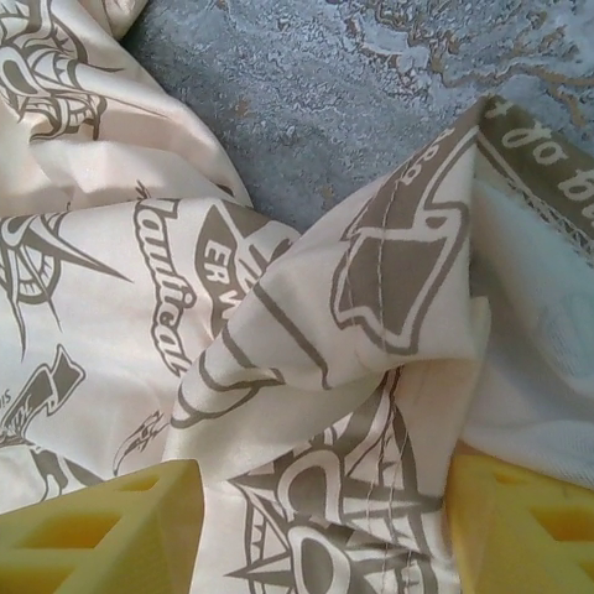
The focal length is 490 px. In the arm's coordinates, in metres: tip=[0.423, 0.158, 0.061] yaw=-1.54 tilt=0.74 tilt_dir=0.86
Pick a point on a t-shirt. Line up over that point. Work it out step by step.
T-shirt: at (381, 309)
Where the gripper would land: (361, 461)
Gap right in the picture ≈ 0.013 m
Gap up in the picture ≈ 0.033 m
Picture right, in the arm's axes = (cos(yaw), sin(yaw)) = (cos(-1.54), sin(-1.54)) = (0.031, -1.000)
Picture up, in the arm's axes = (-sin(yaw), cos(yaw)) = (1.000, 0.031)
Move = gap right × picture right + gap up × picture up = 0.013 × (0.031, -1.000) + 0.033 × (1.000, 0.031) = (0.033, -0.012) m
Goal = tip + move = (0.423, 0.158) + (0.033, -0.012) = (0.456, 0.146) m
Length of the move = √(0.033² + (-0.012)²) = 0.035 m
Lined up to begin with (within 0.02 m)? 0.035 ≥ 0.02, so no
